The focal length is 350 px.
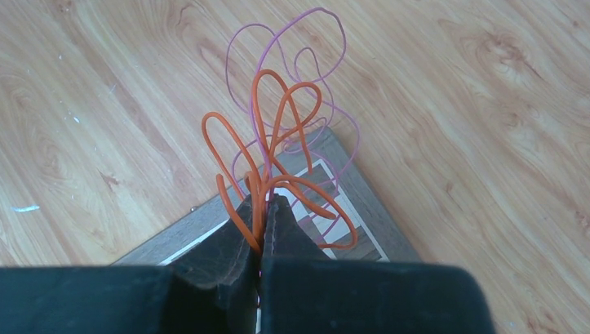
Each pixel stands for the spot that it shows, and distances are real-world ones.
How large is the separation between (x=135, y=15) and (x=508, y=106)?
14.11 inches

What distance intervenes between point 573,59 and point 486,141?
0.10 metres

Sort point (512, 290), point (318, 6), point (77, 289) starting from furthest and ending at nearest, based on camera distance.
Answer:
point (318, 6)
point (512, 290)
point (77, 289)

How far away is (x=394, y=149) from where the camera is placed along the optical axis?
30.9cm

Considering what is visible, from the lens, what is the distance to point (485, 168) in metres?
0.30

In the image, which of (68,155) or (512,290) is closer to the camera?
(512,290)

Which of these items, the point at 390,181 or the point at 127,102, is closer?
the point at 390,181

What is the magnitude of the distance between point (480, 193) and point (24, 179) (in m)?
0.44

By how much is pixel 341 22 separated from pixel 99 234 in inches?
12.14

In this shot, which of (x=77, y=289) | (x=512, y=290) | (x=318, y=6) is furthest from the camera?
(x=318, y=6)

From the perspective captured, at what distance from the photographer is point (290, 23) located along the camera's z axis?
325 mm

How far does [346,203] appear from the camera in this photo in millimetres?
286

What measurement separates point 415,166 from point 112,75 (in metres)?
0.30

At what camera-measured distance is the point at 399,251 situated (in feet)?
0.92

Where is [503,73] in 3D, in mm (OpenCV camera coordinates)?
(176, -79, 303)

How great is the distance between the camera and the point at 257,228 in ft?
0.35

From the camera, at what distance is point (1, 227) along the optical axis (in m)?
0.34

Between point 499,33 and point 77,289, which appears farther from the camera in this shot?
point 499,33

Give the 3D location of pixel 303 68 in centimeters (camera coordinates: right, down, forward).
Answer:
(0.8, -9.1, 32.2)

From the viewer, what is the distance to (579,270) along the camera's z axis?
28.9 cm

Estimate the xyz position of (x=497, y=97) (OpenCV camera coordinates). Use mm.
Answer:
(170, -59, 303)

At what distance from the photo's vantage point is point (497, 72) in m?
0.30

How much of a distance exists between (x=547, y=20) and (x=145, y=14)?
1.202 feet
